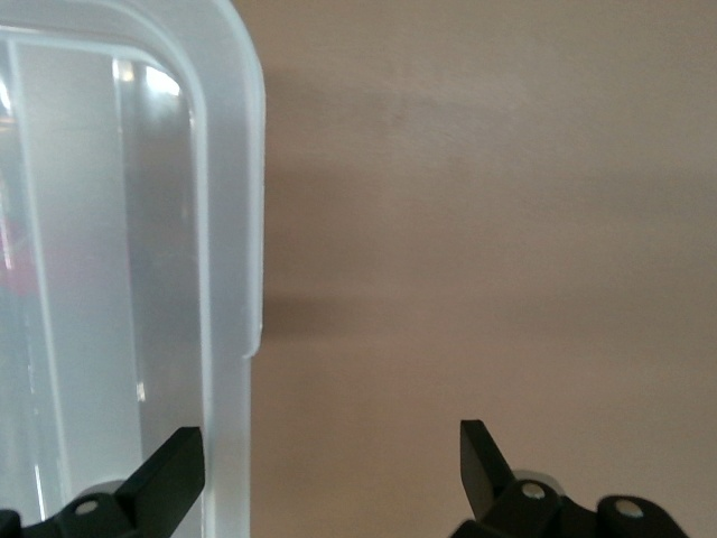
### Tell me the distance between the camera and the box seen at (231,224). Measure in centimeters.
It's roughly 16.4 cm from the lens.

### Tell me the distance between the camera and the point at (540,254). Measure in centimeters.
It's roughly 31.5 cm from the lens.

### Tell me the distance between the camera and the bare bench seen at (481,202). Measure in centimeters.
It's roughly 30.1 cm from the lens.

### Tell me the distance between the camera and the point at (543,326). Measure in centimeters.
It's roughly 33.1 cm from the lens.

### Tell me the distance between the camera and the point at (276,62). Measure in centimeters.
It's roughly 26.4 cm from the lens.

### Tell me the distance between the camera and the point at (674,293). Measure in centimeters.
It's roughly 33.2 cm from the lens.

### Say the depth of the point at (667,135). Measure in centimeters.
29.8 cm, roughly.

